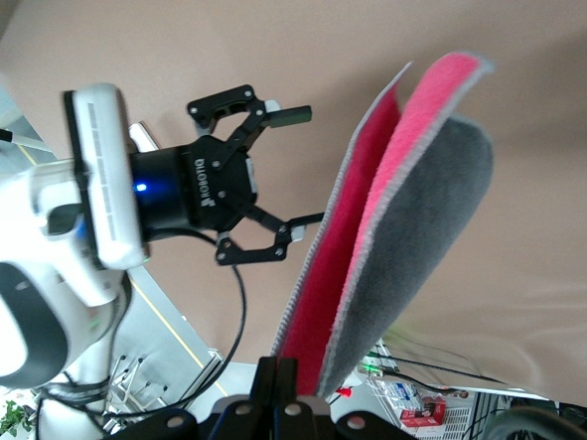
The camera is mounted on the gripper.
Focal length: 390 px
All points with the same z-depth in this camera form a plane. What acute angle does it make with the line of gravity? 43 degrees
